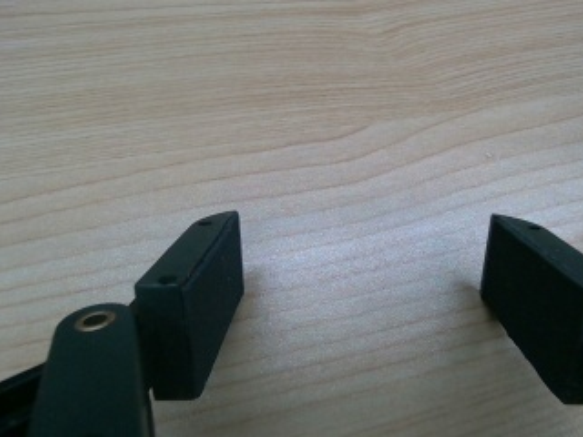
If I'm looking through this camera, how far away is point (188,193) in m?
0.124m
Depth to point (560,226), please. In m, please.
0.109m
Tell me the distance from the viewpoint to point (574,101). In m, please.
0.133m
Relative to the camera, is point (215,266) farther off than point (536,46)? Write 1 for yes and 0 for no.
0
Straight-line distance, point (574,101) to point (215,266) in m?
0.139m
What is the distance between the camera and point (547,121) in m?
0.129m
